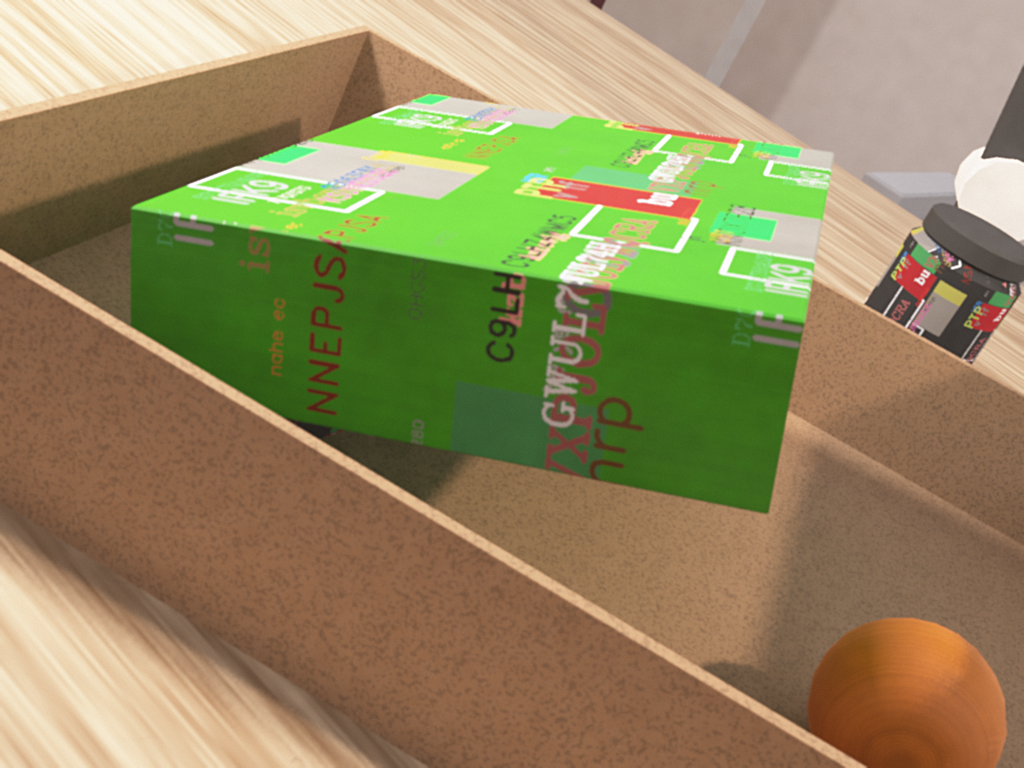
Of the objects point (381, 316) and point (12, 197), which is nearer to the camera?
point (381, 316)

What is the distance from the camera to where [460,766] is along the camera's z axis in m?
0.395

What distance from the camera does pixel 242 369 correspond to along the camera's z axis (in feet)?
1.349

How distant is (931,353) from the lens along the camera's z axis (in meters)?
0.710

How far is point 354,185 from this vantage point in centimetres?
46.0

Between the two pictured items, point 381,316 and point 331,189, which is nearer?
point 381,316

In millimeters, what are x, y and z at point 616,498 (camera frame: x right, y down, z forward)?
(45, 49, 578)

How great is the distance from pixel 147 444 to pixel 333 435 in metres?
0.137

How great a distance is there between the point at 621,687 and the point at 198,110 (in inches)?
13.76

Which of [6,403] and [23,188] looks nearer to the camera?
[6,403]

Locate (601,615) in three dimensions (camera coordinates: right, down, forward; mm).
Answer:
(24, 63, 367)

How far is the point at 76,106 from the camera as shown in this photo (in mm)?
498

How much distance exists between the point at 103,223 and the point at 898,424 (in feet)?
1.389

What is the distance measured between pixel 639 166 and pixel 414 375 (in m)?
0.191

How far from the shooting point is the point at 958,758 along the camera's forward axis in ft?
1.439

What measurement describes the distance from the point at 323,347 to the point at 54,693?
0.401 feet

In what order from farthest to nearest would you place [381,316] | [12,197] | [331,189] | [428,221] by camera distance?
[12,197], [331,189], [428,221], [381,316]

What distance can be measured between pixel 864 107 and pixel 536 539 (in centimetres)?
304.7

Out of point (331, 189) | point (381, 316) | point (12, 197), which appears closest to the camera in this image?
point (381, 316)

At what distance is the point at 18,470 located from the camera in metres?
0.408

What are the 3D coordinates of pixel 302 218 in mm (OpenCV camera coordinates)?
(-64, -50, 410)

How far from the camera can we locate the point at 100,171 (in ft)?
1.782

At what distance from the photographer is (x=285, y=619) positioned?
15.61 inches
